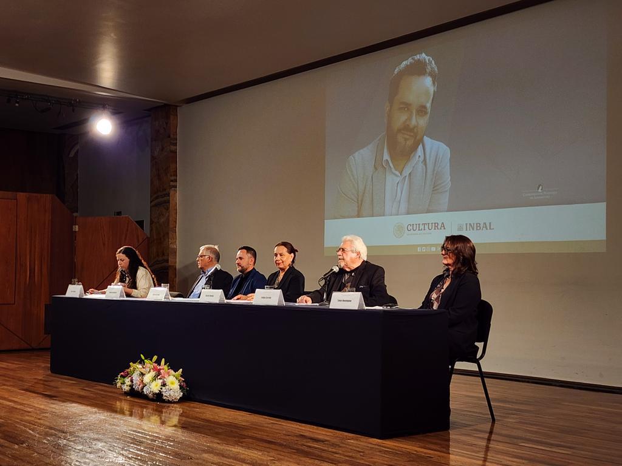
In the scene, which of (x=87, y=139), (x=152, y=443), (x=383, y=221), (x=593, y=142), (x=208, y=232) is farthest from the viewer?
(x=87, y=139)

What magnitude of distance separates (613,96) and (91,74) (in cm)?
582

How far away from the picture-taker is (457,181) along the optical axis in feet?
22.4

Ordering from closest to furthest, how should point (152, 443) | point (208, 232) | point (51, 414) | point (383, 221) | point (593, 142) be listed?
point (152, 443) < point (51, 414) < point (593, 142) < point (383, 221) < point (208, 232)

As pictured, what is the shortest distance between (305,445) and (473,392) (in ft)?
7.71

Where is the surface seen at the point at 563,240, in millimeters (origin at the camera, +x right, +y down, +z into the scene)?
(2053, 62, 5984)

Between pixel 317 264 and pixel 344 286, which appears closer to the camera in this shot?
pixel 344 286

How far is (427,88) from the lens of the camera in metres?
7.10

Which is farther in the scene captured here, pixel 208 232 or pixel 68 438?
pixel 208 232

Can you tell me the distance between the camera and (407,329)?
12.9 ft

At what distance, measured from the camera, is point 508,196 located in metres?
6.41

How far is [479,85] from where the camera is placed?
6.69 meters

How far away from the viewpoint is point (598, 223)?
5.79m

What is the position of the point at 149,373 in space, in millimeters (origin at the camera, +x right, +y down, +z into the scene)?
(-1105, 960, 5031)

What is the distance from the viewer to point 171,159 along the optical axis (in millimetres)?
10180

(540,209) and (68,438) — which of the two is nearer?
(68,438)

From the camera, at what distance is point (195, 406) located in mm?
4797

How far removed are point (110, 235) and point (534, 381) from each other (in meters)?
6.00

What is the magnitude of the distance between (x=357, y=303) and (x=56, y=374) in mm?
3689

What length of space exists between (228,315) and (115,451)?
136cm

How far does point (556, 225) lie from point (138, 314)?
134 inches

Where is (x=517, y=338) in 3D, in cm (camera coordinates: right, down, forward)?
(178, 91, 634)

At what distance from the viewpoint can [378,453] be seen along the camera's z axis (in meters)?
3.50
